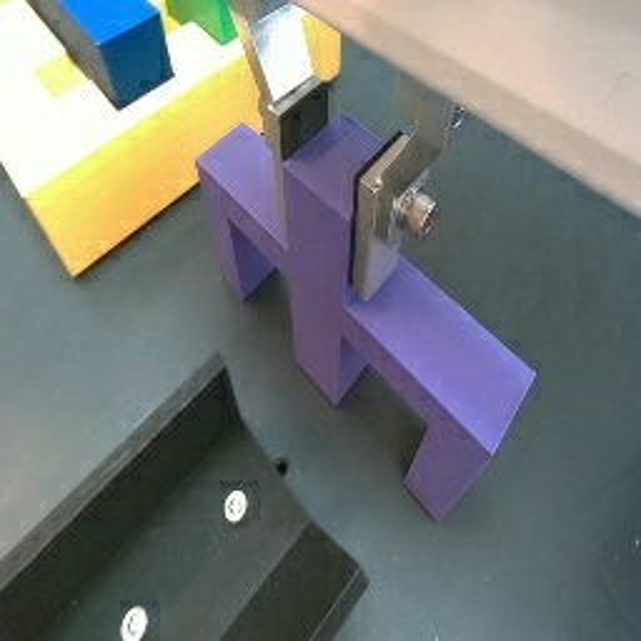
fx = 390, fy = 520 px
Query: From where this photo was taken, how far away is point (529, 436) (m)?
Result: About 0.198 metres.
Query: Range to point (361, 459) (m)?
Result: About 0.192 metres.
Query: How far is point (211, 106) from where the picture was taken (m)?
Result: About 0.245 metres.
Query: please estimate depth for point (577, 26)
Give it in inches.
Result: About 2.2 inches.
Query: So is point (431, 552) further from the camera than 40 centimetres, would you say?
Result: No.
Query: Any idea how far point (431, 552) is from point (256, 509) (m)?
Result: About 0.080 metres.
